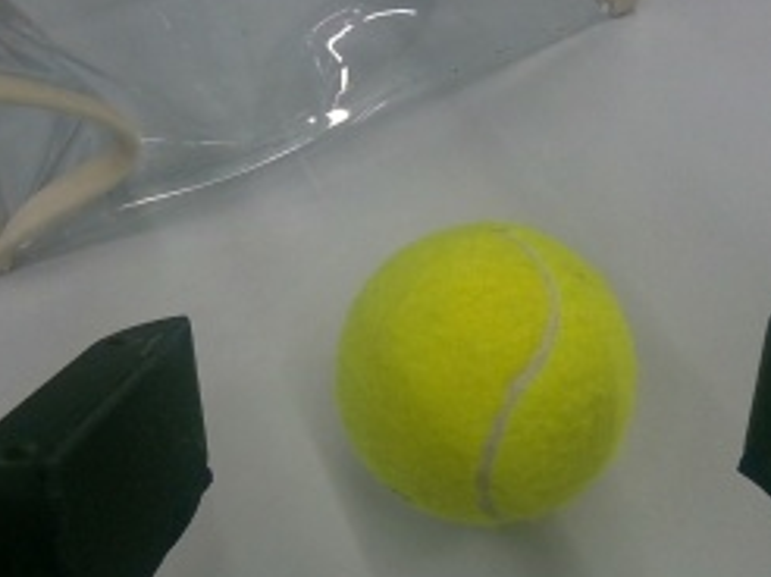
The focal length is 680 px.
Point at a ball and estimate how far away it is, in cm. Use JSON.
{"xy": [487, 371], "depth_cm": 12.9}
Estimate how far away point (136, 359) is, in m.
0.09
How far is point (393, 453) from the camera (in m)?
0.14
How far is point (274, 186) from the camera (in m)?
0.23
